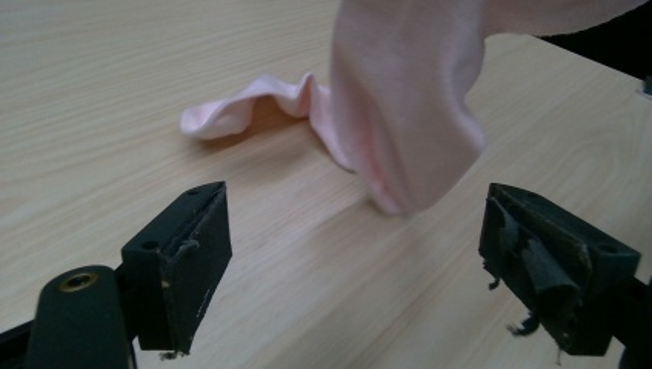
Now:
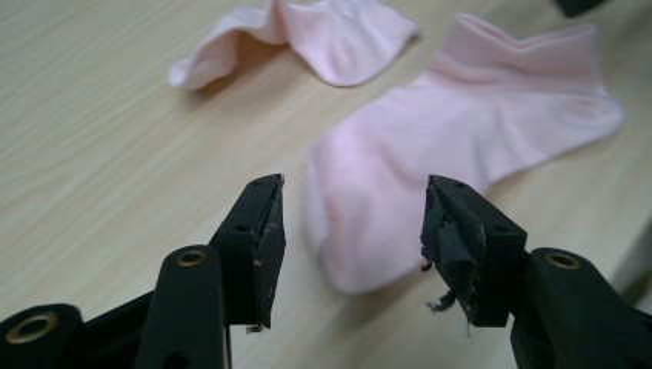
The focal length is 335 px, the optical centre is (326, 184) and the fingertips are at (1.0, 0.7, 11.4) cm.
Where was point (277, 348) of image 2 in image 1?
out of view
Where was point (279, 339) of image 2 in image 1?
out of view
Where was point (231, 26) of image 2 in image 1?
[266, 91]
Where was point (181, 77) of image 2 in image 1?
[197, 125]
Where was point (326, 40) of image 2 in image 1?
[345, 126]
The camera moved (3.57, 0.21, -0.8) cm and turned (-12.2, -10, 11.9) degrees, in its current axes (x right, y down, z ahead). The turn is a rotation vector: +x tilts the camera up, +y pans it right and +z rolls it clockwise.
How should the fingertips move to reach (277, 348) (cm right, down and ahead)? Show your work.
Same point in image 1: out of view, so can't triangulate
Depth ≈ 13.3 cm
Right of the camera = (x - centre x) * depth / focal length = (277 - 326) * 13.3 / 335 = -1.9 cm
Down from the camera = (y - centre y) * depth / focal length = (348 - 184) * 13.3 / 335 = 6.5 cm
From the fingertips = (right, down, depth) - fingertips = (-1.9, 6.5, 13.3) - (1.0, 0.7, 11.4) = (-2.9, 5.8, 1.9) cm
Between the fingers? no
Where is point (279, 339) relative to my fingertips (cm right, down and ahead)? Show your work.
Same point in image 1: out of view, so can't triangulate
Depth ≈ 13.5 cm
Right of the camera = (x - centre x) * depth / focal length = (279 - 326) * 13.5 / 335 = -1.9 cm
Down from the camera = (y - centre y) * depth / focal length = (339 - 184) * 13.5 / 335 = 6.2 cm
From the fingertips = (right, down, depth) - fingertips = (-1.9, 6.2, 13.5) - (1.0, 0.7, 11.4) = (-2.9, 5.5, 2.1) cm
Between the fingers? no
